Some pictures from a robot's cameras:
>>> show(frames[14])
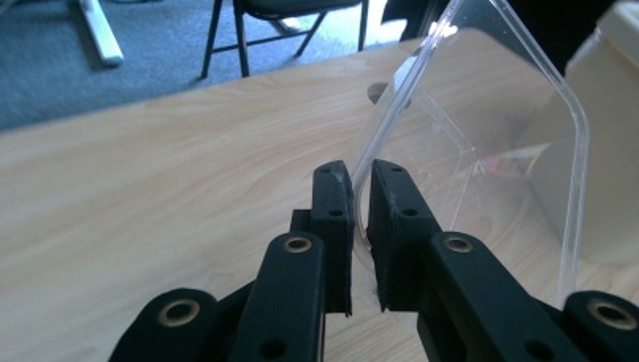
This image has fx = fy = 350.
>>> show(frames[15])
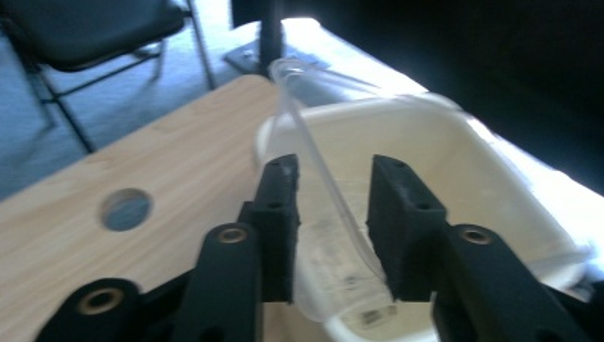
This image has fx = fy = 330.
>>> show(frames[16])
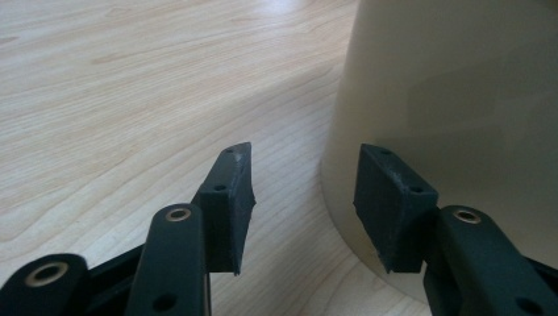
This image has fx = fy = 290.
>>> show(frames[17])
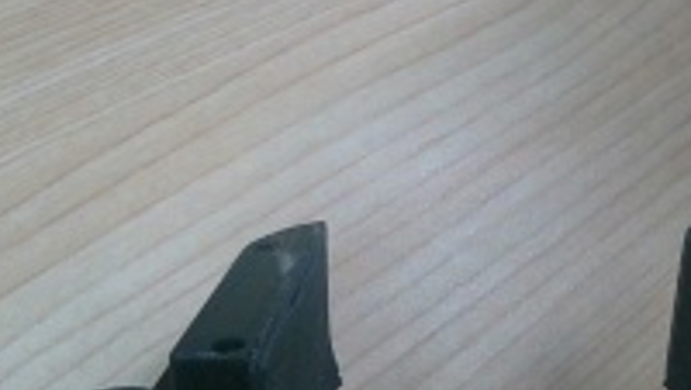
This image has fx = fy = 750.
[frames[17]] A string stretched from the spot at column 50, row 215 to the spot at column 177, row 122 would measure 29 millimeters.
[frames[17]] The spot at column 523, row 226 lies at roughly 137 millimeters from the camera.
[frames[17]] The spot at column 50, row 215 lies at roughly 141 millimeters from the camera.
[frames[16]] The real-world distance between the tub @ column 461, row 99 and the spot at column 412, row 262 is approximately 45 millimeters.
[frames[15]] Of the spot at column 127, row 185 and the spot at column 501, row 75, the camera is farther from the spot at column 501, row 75.
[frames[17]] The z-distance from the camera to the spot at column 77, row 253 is 136 millimeters.
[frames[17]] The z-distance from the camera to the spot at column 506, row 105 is 155 millimeters.
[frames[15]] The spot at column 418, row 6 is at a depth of 1046 millimeters.
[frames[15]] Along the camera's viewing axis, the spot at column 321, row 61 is 1509 millimeters out.
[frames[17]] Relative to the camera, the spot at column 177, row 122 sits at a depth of 153 millimeters.
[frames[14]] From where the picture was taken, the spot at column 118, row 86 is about 1195 millimeters away.
